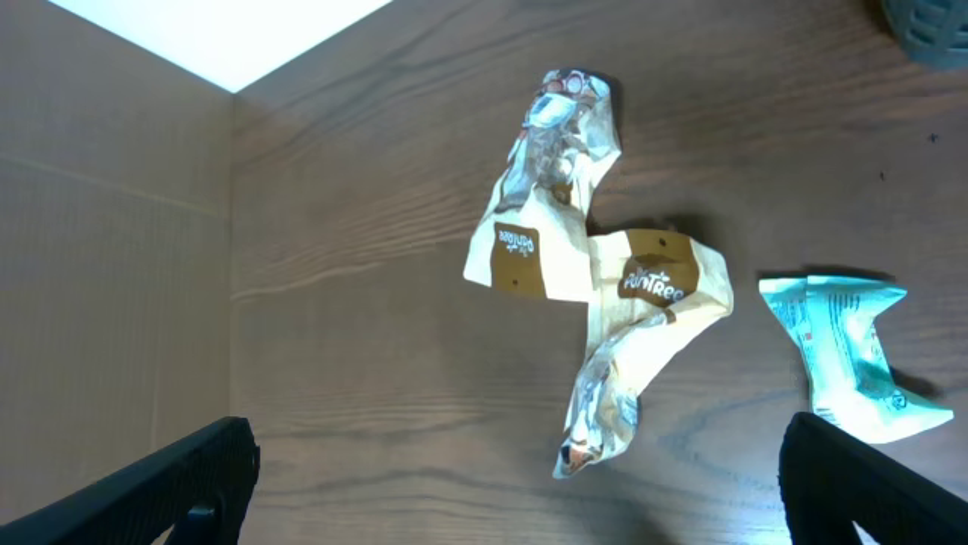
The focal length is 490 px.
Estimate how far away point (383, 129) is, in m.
0.615
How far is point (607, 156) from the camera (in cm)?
44.9
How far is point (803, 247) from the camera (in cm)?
37.3
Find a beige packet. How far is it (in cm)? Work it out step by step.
Pixel: (530, 241)
Edge pixels: (525, 292), (571, 70)
Apparent size = sqrt((571 - 525)^2 + (292 - 70)^2) = 227 px
Physical size: about 21.9 cm
Distance from the camera = focal length * physical size / apparent size = 490 * 21.9 / 227 = 47.3 cm
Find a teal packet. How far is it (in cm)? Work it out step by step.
Pixel: (825, 308)
Edge pixels: (826, 276), (890, 441)
Apparent size = sqrt((890 - 826)^2 + (441 - 276)^2) = 177 px
Physical size: about 11.3 cm
Distance from the camera = focal length * physical size / apparent size = 490 * 11.3 / 177 = 31.3 cm
